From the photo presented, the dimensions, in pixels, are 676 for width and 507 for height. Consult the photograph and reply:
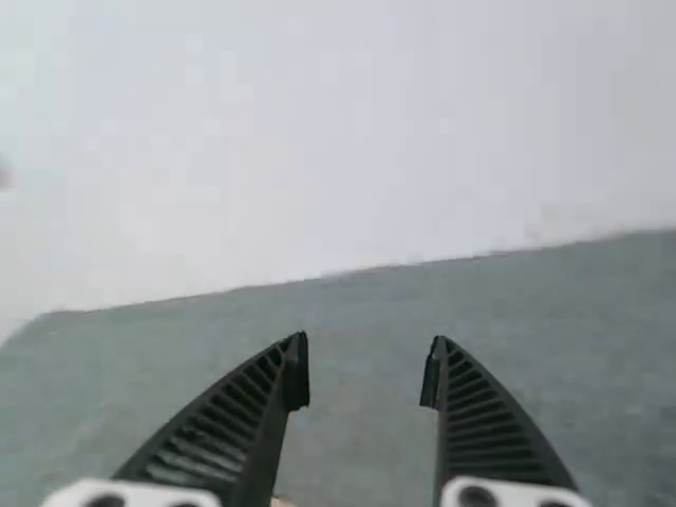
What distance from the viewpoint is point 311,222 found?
52.2 centimetres

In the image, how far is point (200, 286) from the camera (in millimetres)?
611

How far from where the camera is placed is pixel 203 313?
1.879ft

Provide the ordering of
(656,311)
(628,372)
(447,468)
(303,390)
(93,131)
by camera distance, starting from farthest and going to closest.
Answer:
1. (93,131)
2. (656,311)
3. (628,372)
4. (303,390)
5. (447,468)

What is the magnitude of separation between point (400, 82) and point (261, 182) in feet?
0.587

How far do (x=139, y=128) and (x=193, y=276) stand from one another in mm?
193

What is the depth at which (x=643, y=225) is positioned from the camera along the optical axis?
45.5 centimetres

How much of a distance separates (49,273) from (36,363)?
120mm

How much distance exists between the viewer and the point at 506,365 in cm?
37.6

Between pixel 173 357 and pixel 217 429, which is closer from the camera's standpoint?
pixel 217 429

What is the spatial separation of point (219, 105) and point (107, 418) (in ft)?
1.092

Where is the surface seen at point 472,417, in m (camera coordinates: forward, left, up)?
(0.095, -0.025, -0.033)

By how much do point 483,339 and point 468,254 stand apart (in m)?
0.131

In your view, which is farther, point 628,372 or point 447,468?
point 628,372

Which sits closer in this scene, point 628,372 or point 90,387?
point 628,372

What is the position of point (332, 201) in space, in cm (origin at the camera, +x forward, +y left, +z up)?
(50.3, 1.8, 5.6)

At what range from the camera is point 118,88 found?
0.467 meters

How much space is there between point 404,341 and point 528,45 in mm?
267

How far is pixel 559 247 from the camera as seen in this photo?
46.5 centimetres

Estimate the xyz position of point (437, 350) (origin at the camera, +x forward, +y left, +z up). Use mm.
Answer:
(122, -23, -25)

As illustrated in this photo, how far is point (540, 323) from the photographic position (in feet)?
1.308

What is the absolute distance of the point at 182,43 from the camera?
43.1 centimetres

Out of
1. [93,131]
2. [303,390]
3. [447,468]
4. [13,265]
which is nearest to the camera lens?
[447,468]
